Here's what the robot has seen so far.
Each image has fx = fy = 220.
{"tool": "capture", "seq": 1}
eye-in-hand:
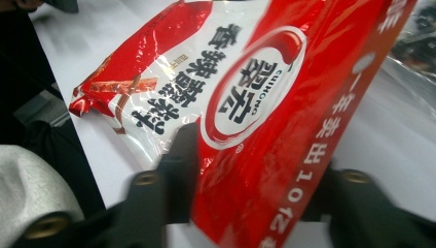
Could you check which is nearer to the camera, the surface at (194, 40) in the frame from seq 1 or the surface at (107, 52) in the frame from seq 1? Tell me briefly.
The surface at (194, 40) in the frame from seq 1 is nearer the lens.
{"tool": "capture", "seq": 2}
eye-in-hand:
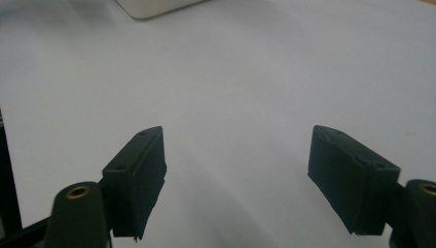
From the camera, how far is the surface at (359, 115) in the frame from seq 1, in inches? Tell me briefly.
I'd say 5.2 inches.
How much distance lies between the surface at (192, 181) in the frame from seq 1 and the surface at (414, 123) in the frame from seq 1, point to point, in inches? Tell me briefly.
Approximately 5.0 inches.
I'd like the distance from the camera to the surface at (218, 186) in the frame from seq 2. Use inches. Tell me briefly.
Roughly 6.0 inches from the viewpoint.
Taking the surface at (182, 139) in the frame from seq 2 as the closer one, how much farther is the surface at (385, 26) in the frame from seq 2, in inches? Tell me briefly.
About 3.8 inches.
